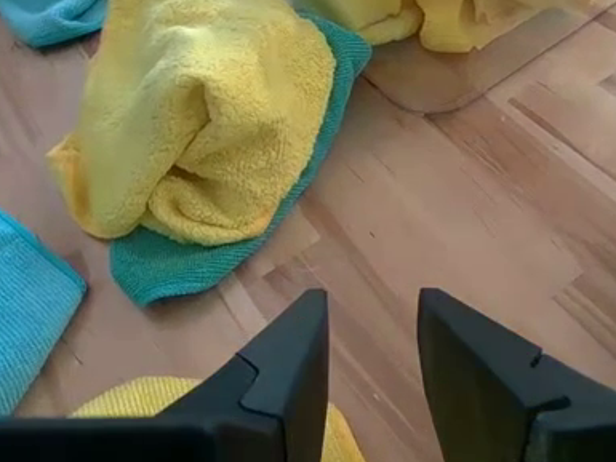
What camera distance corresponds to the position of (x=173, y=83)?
211mm

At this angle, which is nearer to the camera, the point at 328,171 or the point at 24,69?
the point at 328,171

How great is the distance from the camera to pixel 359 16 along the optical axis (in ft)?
0.950

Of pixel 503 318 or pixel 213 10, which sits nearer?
pixel 503 318

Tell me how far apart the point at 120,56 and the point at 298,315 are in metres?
0.251

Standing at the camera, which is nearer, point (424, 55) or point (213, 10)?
point (213, 10)

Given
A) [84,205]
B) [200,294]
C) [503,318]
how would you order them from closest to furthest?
[503,318] < [200,294] < [84,205]

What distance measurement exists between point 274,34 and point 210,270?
4.57 inches

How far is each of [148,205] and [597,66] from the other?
26.0 centimetres

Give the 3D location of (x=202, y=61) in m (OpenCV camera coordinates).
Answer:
(-0.043, -0.069, 0.213)

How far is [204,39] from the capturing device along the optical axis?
9.34 inches

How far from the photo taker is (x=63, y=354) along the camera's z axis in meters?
0.238

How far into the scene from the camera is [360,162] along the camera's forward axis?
10.83 inches

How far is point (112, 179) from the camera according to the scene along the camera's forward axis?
24.9cm

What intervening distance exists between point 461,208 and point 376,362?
0.088m

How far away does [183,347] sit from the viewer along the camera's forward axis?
0.232 metres

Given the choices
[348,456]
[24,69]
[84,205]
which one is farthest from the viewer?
[24,69]

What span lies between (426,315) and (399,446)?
0.122 m

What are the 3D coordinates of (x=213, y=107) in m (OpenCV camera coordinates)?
(-0.038, -0.050, 0.212)

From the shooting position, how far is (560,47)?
0.992 feet

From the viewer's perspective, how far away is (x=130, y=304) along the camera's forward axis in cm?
24.7

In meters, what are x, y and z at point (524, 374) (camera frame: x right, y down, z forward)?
(0.028, 0.019, 0.067)

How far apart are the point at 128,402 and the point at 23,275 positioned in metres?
0.094
